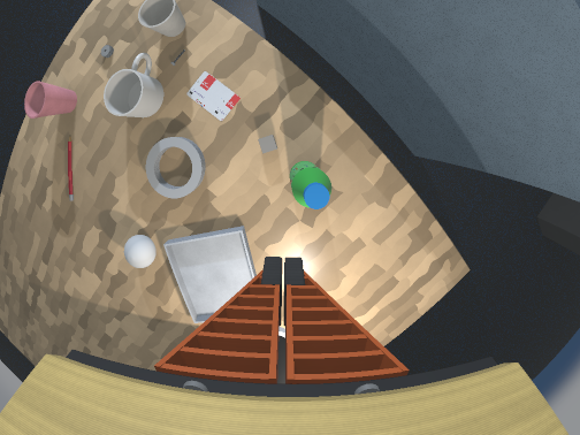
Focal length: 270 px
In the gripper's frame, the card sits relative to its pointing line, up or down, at 13 centimeters up.
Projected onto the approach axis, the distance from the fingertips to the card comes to 38 centimeters.
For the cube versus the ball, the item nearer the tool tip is the cube.
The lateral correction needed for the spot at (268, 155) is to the left.
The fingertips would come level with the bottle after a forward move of 21 centimeters.
